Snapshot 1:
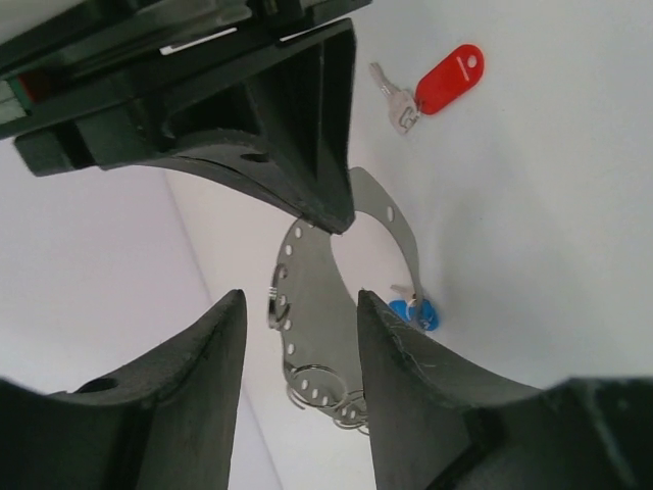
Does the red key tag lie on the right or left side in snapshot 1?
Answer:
Right
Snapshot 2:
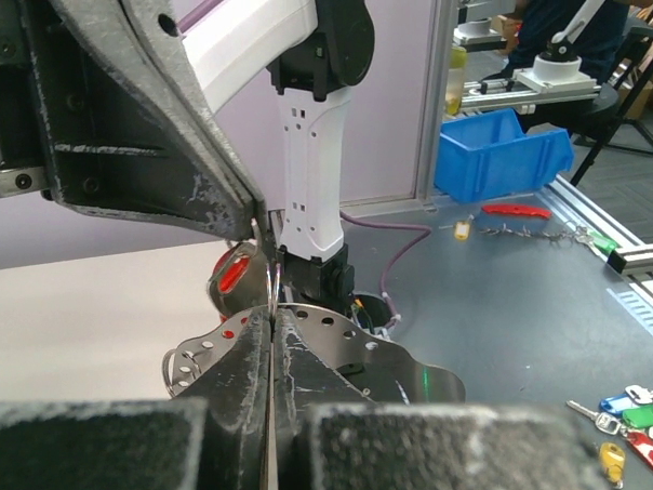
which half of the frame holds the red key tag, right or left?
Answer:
Right
